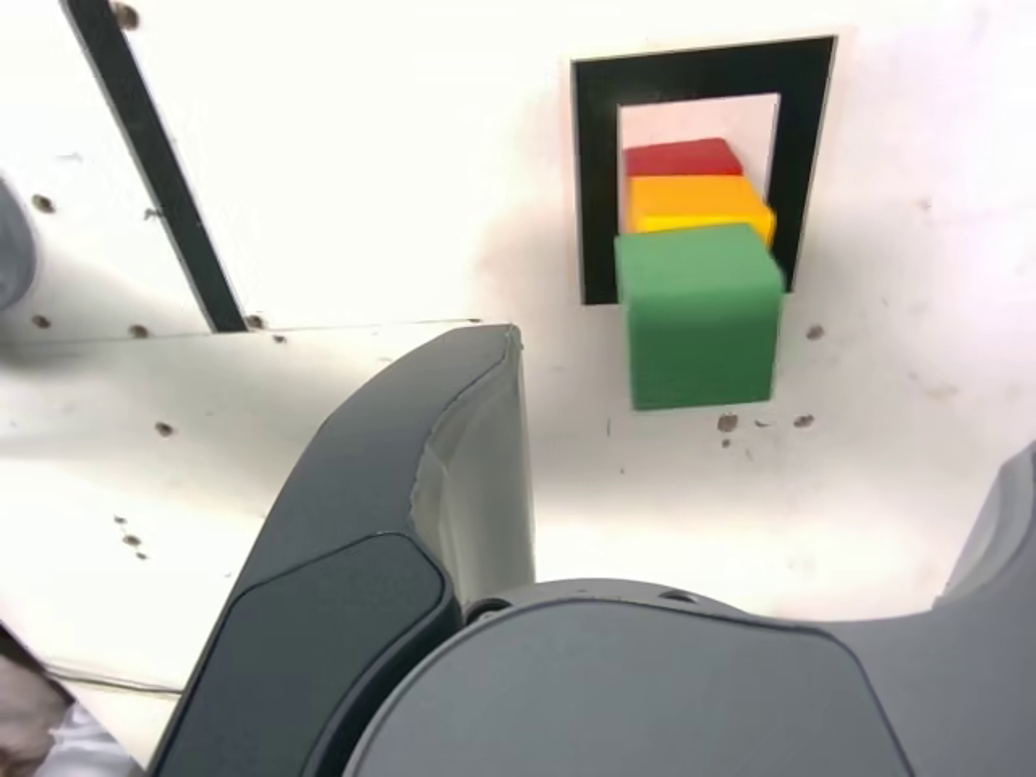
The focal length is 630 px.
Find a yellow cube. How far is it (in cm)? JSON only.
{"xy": [696, 203], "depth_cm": 20.3}
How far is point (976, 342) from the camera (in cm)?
30.0
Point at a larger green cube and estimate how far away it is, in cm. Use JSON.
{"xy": [700, 311], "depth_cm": 16.7}
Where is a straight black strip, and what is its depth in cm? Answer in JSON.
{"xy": [154, 157], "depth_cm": 27.0}
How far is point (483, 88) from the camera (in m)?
0.247
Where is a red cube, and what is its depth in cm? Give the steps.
Location: (683, 157)
Opposite edges: (625, 159), (737, 156)
Size in pixels = sqrt((737 - 625)**2 + (159 - 156)**2) = 112 px
True size ~ 4.1 cm
Distance from the camera = focal length * true size / size in pixels = 630 * 4.1 / 112 = 23.1 cm
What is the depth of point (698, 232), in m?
0.189
